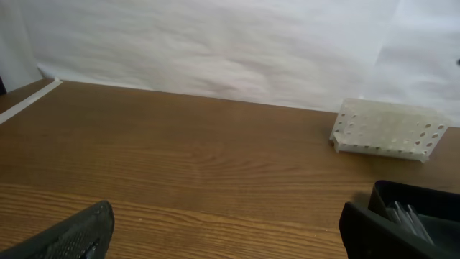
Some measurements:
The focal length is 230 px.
Can you tell how far the tray at pixel (421, 205) is from the camera?
0.335 m

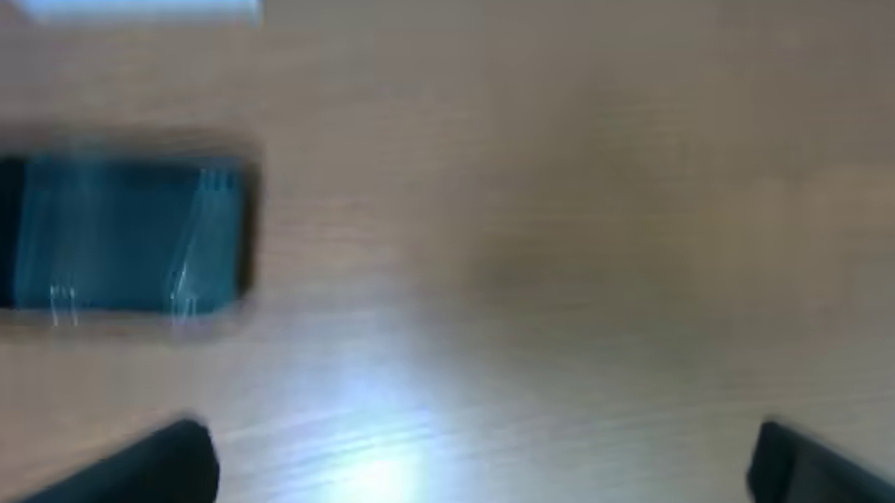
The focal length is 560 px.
Can you tell how far the tray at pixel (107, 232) is from the camera?
0.417 m

